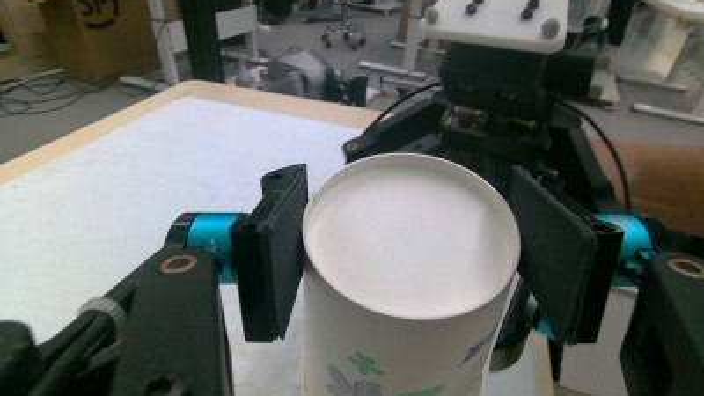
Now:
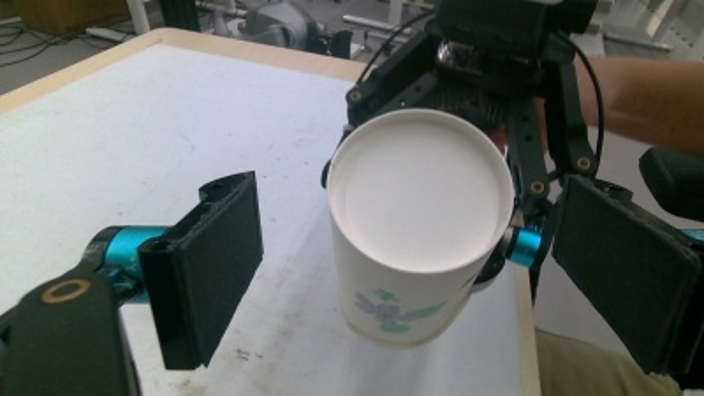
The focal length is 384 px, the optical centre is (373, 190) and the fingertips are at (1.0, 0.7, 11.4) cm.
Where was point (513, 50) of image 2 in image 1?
[516, 110]
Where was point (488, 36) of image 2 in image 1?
[489, 93]
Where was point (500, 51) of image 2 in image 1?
[504, 114]
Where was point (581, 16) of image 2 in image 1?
[582, 76]
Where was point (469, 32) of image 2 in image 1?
[470, 91]
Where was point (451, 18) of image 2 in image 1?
[453, 77]
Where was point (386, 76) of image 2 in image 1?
[385, 132]
